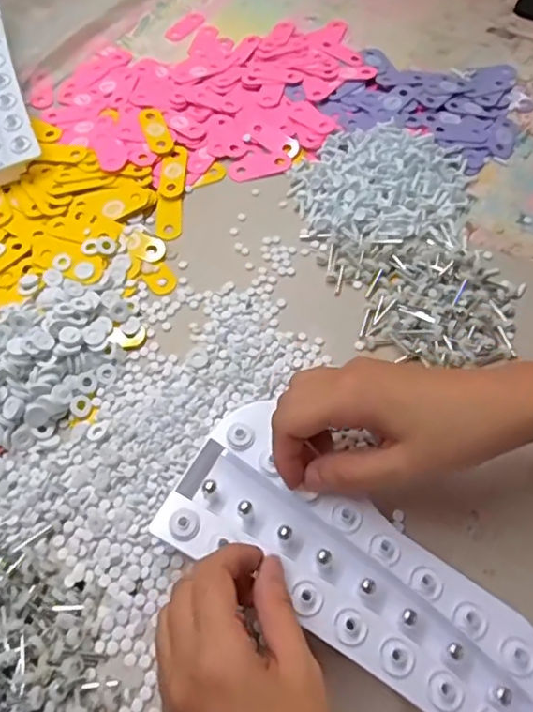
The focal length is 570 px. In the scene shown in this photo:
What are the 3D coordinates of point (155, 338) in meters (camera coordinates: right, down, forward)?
(-0.091, -0.016, 0.460)

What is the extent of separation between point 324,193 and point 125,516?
321 mm

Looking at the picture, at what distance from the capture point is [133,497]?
0.394 m

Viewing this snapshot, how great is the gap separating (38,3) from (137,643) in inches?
26.65

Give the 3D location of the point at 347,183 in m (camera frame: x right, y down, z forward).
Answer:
(0.074, -0.160, 0.514)

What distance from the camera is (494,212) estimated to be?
1.697ft

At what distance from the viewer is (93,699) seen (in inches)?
13.59

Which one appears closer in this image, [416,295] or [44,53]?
[416,295]

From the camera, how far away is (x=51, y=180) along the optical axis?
51.2 centimetres

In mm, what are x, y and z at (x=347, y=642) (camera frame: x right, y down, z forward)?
(44, 155, 329)

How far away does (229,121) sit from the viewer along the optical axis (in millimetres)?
563

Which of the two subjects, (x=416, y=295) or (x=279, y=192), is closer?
(x=416, y=295)

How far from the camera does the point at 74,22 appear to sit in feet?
2.056

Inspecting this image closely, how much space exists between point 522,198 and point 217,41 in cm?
38.5

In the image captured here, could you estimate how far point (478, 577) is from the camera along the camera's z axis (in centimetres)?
37.8

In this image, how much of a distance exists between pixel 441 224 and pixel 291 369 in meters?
0.198

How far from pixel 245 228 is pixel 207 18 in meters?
0.339

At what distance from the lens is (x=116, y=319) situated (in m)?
0.451

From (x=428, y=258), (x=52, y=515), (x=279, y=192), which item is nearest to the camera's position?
(x=52, y=515)

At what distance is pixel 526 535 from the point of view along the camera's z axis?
388mm

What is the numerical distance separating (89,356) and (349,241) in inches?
9.43

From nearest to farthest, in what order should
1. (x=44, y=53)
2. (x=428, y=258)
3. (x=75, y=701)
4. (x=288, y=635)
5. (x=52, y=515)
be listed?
(x=288, y=635), (x=75, y=701), (x=52, y=515), (x=428, y=258), (x=44, y=53)

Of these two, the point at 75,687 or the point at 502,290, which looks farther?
the point at 502,290
